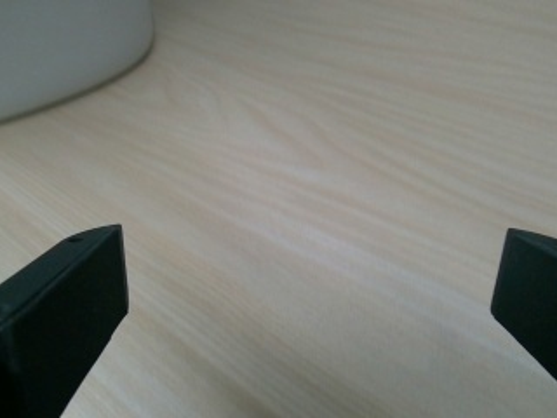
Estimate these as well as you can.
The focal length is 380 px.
What's the distance to pixel (232,119) from the camera position?

21.1 centimeters

distance from camera to pixel (54,112)?

21.9 centimeters

How far back from the lens is pixel (242,366)?

13.6 centimeters

Find the depth of pixel (242,178).

18.6 centimeters

